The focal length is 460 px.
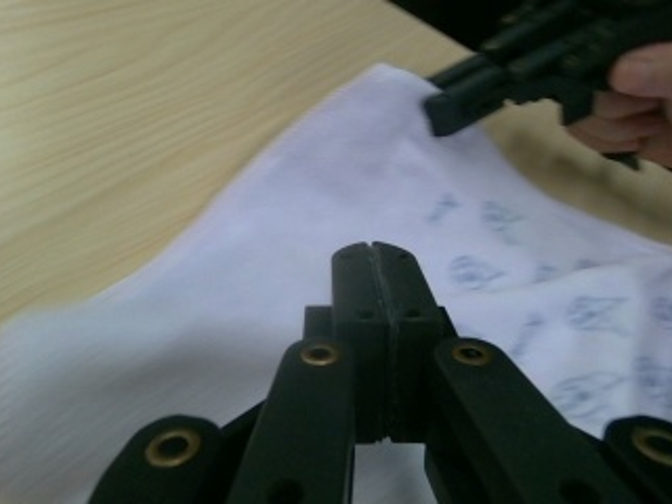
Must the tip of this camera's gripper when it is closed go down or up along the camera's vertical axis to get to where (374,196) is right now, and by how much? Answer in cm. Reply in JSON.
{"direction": "up", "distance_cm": 3.6}

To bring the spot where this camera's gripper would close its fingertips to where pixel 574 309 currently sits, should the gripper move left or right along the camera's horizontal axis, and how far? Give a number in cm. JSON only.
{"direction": "right", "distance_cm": 10.5}

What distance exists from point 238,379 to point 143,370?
0.099ft

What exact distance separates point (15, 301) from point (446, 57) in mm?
348

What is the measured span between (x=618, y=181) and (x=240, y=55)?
0.278 m

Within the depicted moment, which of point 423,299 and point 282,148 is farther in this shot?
point 282,148

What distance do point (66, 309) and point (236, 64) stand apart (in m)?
0.181

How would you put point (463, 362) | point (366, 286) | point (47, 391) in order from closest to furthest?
1. point (463, 362)
2. point (366, 286)
3. point (47, 391)

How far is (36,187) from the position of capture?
0.563 ft

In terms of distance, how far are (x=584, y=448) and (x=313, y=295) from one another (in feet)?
0.443

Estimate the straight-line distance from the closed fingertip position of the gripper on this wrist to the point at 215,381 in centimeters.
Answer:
6.8

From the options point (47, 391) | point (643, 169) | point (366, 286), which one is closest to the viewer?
point (366, 286)

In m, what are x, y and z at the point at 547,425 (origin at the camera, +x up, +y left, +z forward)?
(-0.022, -0.027, 0.058)

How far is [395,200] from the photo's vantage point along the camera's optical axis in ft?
0.776

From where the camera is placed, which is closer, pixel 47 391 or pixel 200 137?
pixel 47 391

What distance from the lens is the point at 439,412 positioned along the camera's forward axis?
0.076 m

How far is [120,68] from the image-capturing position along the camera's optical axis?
232mm

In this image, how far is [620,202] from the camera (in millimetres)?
315

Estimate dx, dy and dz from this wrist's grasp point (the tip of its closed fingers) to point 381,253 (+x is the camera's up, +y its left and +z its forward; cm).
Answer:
(0.7, -0.4, 0.2)

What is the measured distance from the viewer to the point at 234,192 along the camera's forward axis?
20.4cm

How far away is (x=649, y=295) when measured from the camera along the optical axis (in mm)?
239

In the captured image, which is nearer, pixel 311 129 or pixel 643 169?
pixel 311 129

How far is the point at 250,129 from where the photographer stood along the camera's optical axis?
236mm

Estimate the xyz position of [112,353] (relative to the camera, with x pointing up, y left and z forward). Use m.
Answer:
(-0.032, 0.071, 0.143)

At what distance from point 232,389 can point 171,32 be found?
22.1 centimetres

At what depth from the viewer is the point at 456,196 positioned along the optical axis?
252 mm

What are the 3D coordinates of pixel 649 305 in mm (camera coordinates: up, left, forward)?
(-27, -161, 235)
